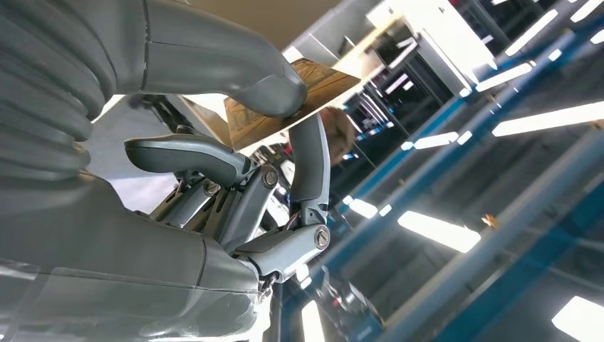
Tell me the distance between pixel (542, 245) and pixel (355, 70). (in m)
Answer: 1.99
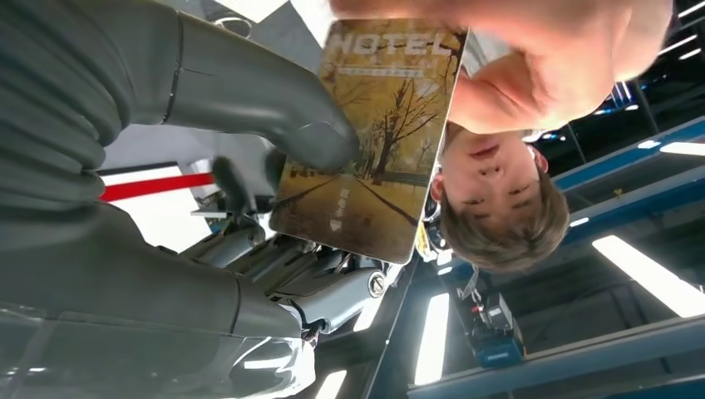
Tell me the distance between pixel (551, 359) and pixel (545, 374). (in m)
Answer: 0.10
